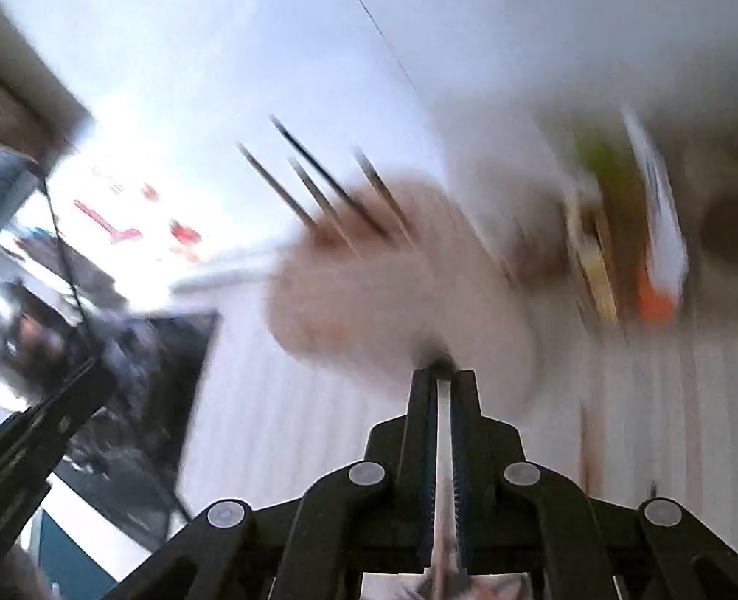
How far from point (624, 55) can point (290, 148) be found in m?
0.30

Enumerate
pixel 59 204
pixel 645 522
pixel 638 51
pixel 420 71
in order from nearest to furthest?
pixel 645 522 < pixel 638 51 < pixel 420 71 < pixel 59 204

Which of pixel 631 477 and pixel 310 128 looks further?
pixel 310 128

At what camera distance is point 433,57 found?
0.29 m

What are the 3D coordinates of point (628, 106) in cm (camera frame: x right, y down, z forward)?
(19.3, -14.6, 28.0)

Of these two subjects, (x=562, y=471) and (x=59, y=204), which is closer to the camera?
(x=562, y=471)

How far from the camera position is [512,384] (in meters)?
0.41

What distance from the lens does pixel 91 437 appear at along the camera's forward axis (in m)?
0.68

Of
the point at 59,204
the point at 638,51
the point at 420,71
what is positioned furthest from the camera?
the point at 59,204

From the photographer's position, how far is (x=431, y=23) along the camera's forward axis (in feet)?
0.87

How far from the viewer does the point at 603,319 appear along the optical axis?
0.39 metres

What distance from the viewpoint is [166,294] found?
2.667 ft

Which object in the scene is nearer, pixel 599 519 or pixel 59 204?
pixel 599 519

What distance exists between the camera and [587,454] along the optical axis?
1.138 feet

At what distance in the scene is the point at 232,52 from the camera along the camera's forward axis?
318mm

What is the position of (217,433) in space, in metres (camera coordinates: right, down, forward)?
(-0.214, 0.185, 0.591)

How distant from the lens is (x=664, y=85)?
0.828ft

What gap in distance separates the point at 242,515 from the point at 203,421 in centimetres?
60.4

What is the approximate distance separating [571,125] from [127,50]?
393 millimetres

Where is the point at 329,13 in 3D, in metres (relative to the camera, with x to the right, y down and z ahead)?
(-0.034, -0.197, 0.273)

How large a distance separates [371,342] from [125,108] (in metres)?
0.36

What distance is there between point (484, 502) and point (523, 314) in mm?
383

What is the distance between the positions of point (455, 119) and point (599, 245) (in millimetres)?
152
